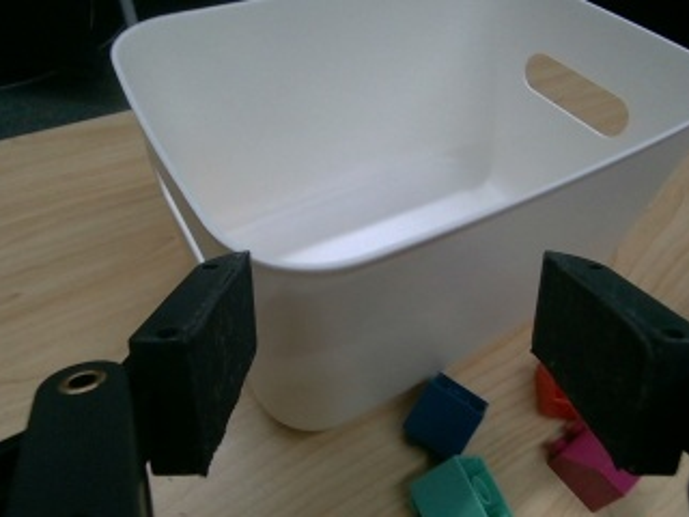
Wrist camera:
> hey which is further back, the spot at (220,126) or the spot at (95,246)
The spot at (95,246) is deeper.
> Now find how far the spot at (629,481) is from the spot at (95,246).
They're about 34.0cm apart.
> From this vantage point, how far off is the spot at (662,468)?
7.1cm, roughly.
> How far is the spot at (82,39) beyond the spot at (315,222) as seen from the camera?
Roughly 119.5cm farther from the camera.
> Distance of the spot at (629,481) from the lens?
It's 20.9cm away.
